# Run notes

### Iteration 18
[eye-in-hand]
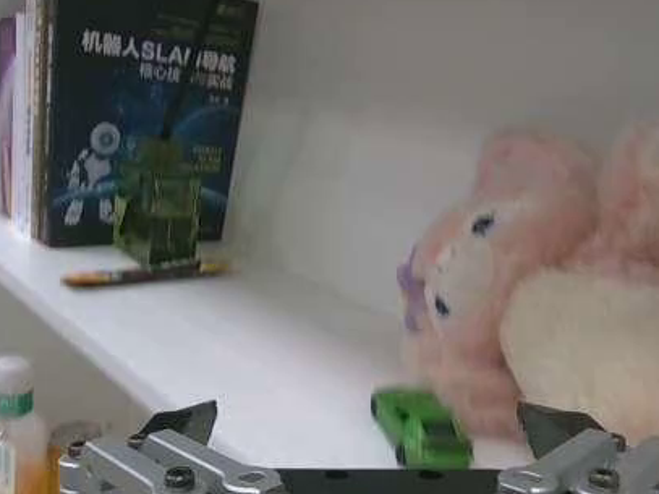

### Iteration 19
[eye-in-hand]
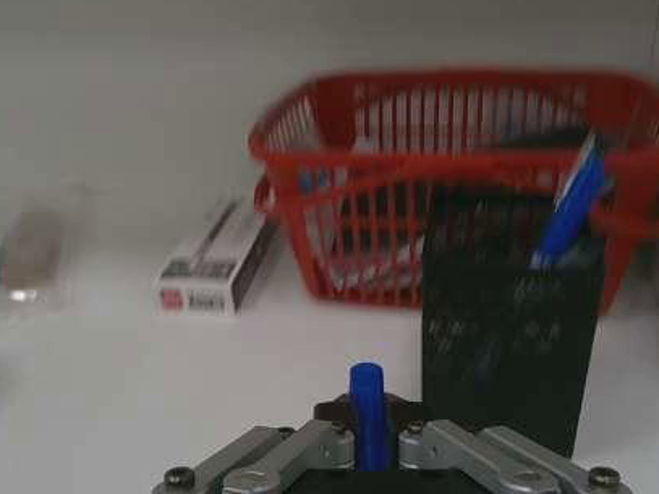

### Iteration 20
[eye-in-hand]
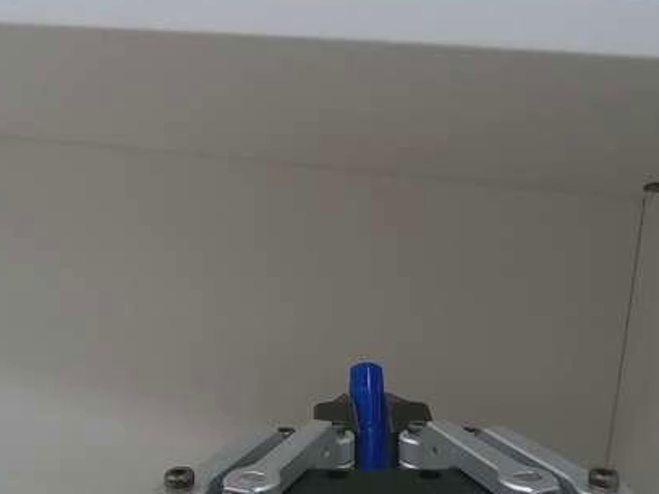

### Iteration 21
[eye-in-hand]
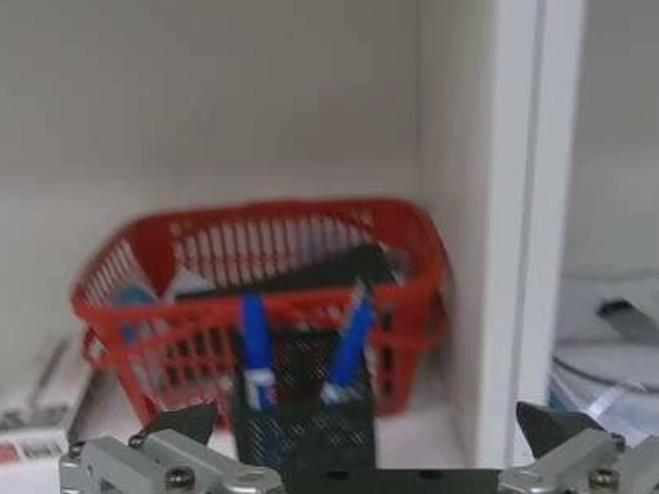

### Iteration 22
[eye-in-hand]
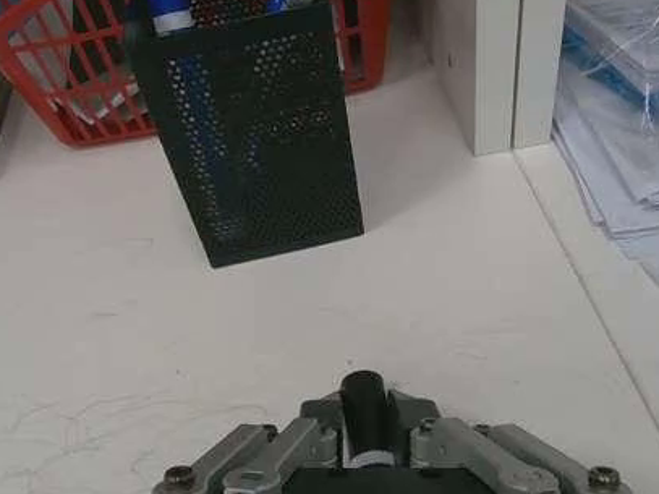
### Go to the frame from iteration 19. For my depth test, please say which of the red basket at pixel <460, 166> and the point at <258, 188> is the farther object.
The point at <258, 188> sits farther back.

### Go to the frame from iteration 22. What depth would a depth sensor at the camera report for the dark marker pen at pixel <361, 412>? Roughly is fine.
Maybe 8 inches.

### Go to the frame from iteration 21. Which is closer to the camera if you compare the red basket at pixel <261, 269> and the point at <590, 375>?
The point at <590, 375> is nearer.

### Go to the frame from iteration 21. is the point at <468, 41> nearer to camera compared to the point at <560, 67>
No.

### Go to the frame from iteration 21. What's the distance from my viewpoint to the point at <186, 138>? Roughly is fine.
21 inches.

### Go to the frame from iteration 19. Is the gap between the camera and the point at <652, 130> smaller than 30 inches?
Yes.

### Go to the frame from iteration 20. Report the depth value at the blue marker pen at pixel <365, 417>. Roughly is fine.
The depth is 8 inches.

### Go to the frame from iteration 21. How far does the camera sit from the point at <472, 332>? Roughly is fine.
14 inches.

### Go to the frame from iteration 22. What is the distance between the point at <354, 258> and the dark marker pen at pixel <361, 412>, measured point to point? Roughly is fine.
I'd say 4 inches.

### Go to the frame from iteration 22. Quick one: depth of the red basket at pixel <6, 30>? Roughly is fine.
12 inches from the camera.

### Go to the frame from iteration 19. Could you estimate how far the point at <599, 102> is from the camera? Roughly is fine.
18 inches.

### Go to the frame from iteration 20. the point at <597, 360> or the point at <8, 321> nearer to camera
The point at <597, 360> is nearer the lens.

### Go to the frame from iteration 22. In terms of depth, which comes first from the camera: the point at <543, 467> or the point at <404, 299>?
That's the point at <543, 467>.

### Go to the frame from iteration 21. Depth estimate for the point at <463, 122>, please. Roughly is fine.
It's 14 inches away.

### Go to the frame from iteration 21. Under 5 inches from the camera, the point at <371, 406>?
No.

